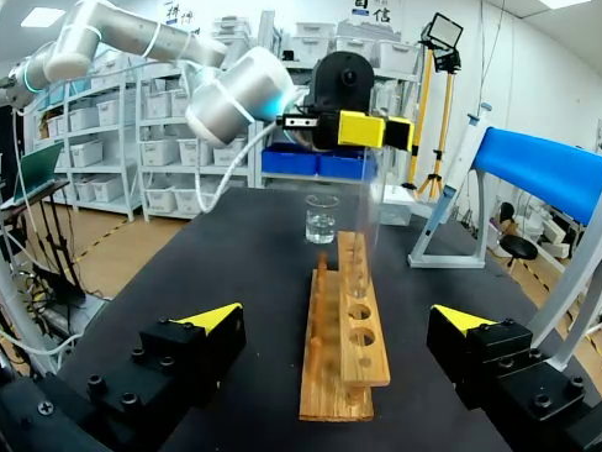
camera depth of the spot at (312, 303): 342 millimetres.
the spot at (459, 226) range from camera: 601 millimetres.
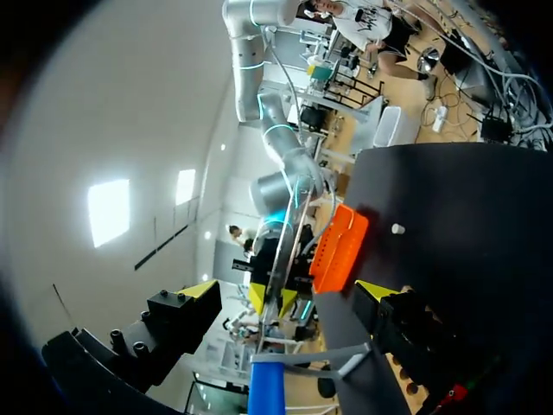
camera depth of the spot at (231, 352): 3592 millimetres.
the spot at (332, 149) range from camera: 3806 millimetres.
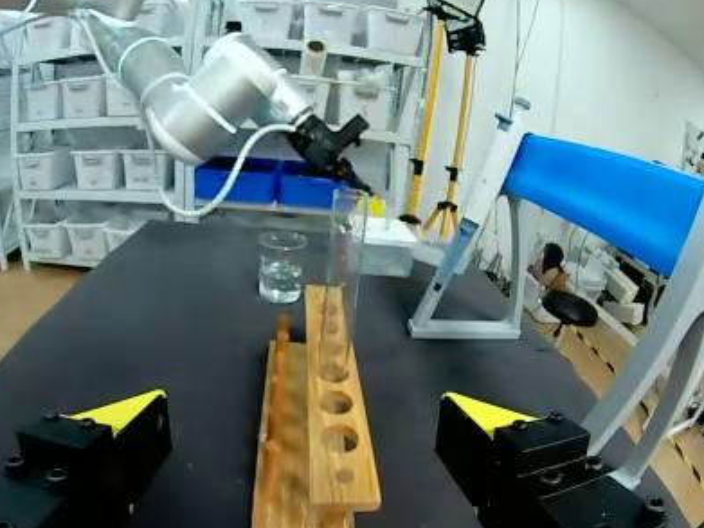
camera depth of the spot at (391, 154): 2360 millimetres.
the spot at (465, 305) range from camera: 576 millimetres.
